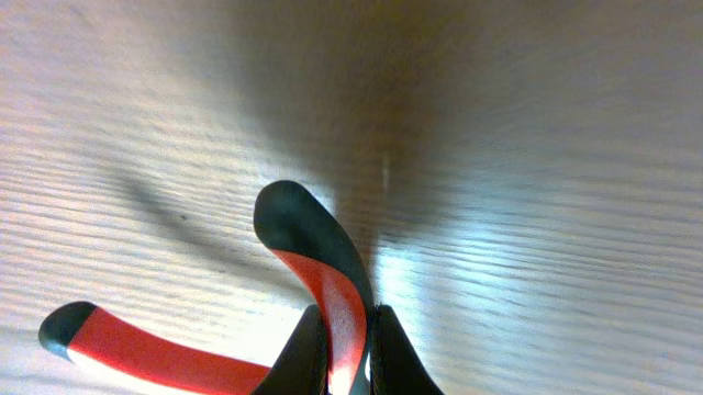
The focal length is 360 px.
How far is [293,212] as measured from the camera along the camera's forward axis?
0.081 m

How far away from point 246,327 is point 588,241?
128 millimetres

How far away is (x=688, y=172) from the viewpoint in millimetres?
91

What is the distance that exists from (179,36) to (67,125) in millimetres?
51

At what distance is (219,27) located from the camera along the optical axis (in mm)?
88

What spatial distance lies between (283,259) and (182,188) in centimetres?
5.1

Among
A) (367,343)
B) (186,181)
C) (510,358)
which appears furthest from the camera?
(510,358)

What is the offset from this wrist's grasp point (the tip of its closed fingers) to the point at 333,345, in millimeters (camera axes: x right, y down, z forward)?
(-4, 3, -7)

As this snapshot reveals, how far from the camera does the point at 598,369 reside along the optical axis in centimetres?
13.1

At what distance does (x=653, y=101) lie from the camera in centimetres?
8.3

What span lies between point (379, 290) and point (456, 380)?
57 mm

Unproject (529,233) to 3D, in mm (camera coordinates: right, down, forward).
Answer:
(52, 10, 106)

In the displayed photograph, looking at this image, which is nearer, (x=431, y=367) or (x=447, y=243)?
(x=447, y=243)

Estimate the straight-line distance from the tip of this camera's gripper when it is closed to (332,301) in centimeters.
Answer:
1.3

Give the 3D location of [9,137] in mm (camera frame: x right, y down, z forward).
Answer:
(-112, -20, 115)

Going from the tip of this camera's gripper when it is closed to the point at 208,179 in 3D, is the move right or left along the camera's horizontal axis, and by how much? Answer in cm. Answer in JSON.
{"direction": "left", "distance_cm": 4.5}

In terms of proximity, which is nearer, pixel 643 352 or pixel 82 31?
pixel 82 31

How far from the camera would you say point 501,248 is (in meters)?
0.110

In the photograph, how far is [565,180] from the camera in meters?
0.096

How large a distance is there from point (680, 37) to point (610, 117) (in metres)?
0.020

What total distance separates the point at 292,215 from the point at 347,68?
3.9cm

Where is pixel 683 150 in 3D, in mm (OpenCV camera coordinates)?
(82, -12, 88)

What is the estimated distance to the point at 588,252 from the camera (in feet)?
0.349

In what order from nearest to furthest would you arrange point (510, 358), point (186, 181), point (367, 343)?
point (367, 343)
point (186, 181)
point (510, 358)

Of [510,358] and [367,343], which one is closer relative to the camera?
[367,343]

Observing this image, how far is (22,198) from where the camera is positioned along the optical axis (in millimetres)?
127

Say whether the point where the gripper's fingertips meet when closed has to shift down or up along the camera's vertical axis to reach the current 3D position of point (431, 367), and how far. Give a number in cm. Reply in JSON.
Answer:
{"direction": "down", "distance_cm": 3.4}
